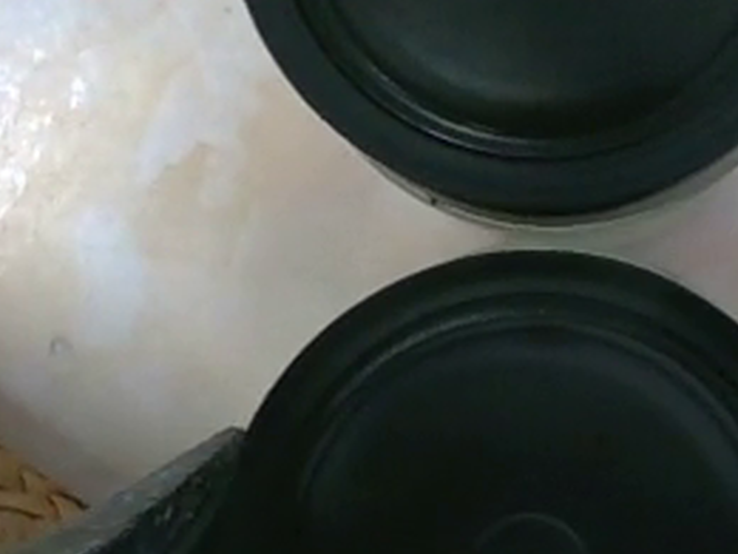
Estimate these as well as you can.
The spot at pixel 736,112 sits 0.11 m from the camera.
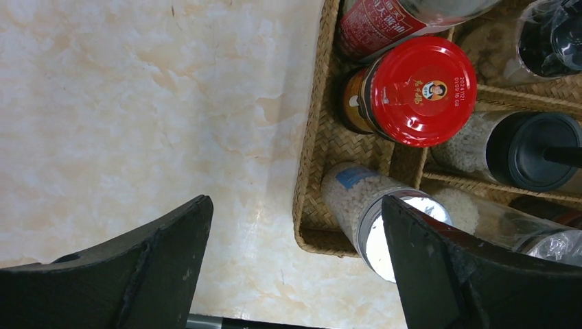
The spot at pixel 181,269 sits 0.11 m from the camera.
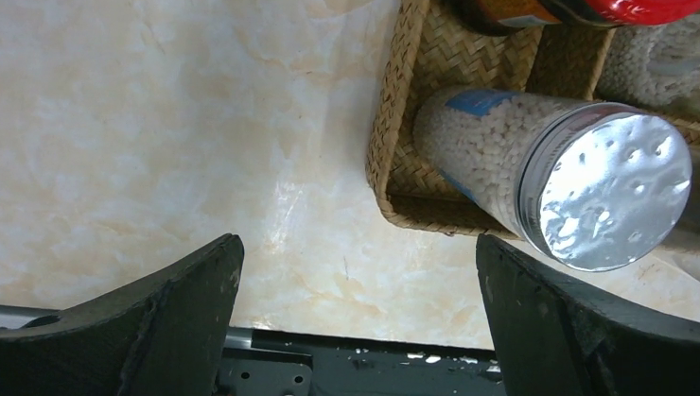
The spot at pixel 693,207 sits 0.18 m from the camera.
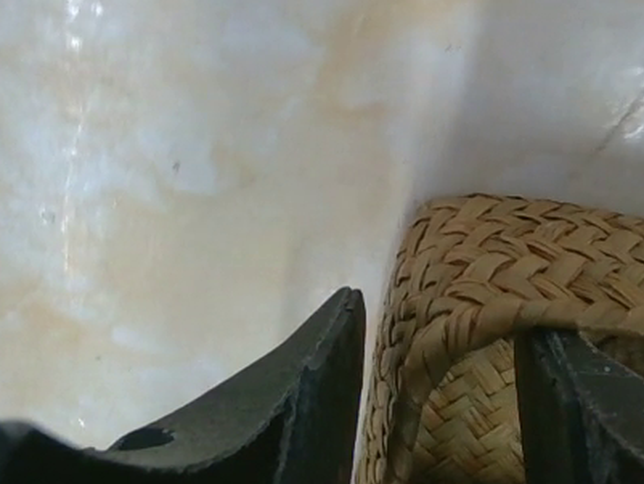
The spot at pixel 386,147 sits 0.16 m from the camera.
